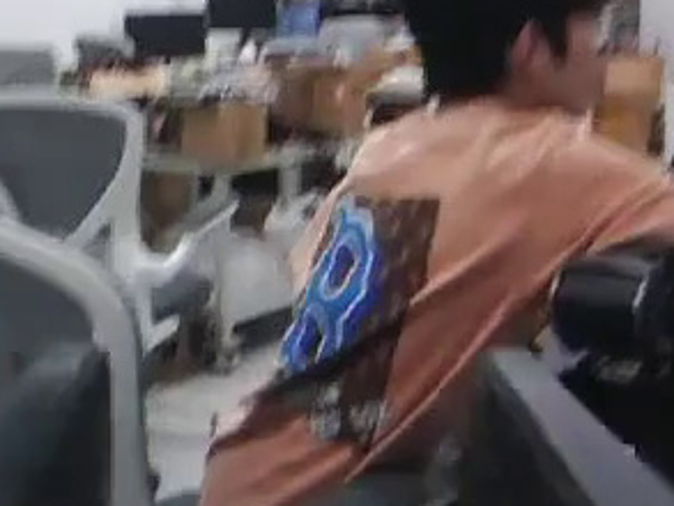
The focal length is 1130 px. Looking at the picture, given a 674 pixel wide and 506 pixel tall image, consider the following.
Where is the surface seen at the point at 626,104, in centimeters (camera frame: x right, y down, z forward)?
(166.2, -85.3, 648.6)

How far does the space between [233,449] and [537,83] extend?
58.3cm

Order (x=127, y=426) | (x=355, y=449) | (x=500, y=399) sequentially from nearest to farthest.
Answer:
1. (x=500, y=399)
2. (x=127, y=426)
3. (x=355, y=449)

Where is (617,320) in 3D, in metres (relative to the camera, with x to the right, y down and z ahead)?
(0.267, 0.063, 1.102)

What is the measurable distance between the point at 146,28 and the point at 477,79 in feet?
14.91

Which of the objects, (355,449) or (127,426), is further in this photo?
(355,449)

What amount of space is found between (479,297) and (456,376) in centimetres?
9.6

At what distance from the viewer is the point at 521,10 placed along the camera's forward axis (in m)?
1.28

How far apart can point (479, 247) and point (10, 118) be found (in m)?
1.76

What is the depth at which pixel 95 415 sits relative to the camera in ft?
0.37

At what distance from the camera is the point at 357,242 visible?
51.37 inches

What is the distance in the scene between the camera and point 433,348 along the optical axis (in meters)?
1.25

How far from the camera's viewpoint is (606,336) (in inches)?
43.92

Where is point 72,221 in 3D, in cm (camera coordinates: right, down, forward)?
(-62.9, -7.3, 266.8)

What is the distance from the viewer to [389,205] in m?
1.28

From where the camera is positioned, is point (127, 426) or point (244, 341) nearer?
point (127, 426)

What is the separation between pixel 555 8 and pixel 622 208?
0.26 metres

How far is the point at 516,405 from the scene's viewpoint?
106 mm

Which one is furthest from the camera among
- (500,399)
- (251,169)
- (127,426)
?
(251,169)

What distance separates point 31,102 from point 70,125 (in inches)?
4.59

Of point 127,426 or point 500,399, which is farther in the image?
point 127,426

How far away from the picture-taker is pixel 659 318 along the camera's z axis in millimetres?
1186

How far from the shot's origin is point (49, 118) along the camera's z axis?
2.64 m
